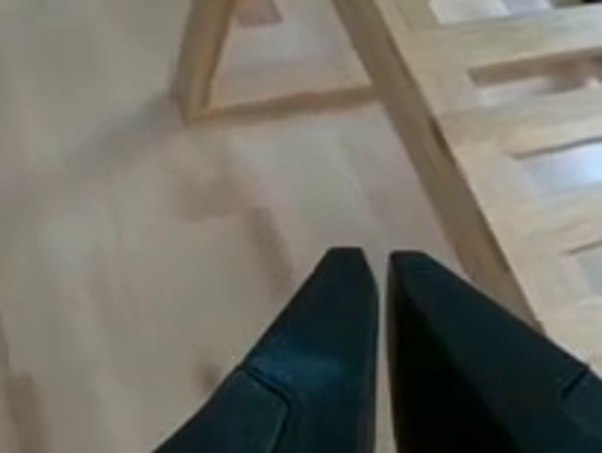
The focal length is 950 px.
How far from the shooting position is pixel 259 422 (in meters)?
0.07

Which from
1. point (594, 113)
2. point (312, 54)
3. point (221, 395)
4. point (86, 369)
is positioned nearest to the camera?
point (221, 395)

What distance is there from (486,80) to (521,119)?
0.060 ft

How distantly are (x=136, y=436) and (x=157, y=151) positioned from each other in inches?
4.83

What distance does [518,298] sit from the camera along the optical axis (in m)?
0.22

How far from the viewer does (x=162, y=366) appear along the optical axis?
1.191ft

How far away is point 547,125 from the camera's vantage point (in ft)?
0.79

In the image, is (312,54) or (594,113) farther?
(312,54)

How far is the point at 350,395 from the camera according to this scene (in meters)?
0.07

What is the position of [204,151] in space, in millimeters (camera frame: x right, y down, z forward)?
(-42, -33, 415)

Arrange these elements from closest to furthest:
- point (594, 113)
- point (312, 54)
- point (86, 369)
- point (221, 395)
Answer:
point (221, 395) < point (594, 113) < point (86, 369) < point (312, 54)

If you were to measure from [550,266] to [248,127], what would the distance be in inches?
9.05

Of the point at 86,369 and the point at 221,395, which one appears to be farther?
the point at 86,369

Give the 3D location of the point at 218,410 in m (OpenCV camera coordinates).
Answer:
(-0.006, 0.013, 0.070)

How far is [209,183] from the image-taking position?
407 mm

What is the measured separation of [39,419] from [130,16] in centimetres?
19.3

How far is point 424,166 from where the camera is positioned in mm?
240

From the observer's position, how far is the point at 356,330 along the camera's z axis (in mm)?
84

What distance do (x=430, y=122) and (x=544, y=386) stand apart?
0.17m

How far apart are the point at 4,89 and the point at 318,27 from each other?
0.16 meters

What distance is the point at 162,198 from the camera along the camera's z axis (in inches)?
15.66

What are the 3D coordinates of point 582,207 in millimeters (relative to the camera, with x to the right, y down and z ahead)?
(68, -5, 230)
